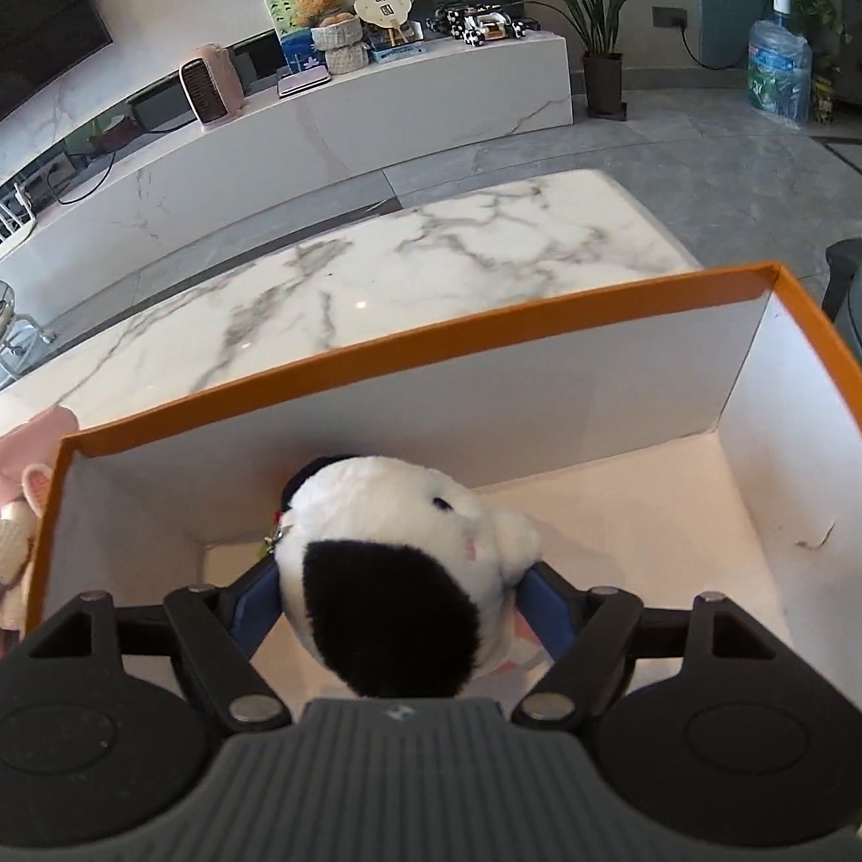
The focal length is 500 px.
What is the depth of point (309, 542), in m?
0.109
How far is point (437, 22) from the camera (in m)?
1.093
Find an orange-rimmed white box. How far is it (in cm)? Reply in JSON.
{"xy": [412, 339], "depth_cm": 15.3}
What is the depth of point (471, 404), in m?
0.184
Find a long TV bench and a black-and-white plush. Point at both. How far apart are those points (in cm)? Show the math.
Long TV bench: pixel (345, 126), depth ~ 113.9 cm
Black-and-white plush: pixel (392, 571), depth ~ 10.4 cm
Gap across the image ~ 90.6 cm
Depth gap = 113.9 - 10.4 = 103.5 cm
Total distance = sqrt(gap across the image**2 + depth gap**2) = sqrt(90.6**2 + 103.5**2) = 137.6 cm
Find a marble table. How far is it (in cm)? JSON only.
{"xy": [345, 286], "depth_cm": 35.8}
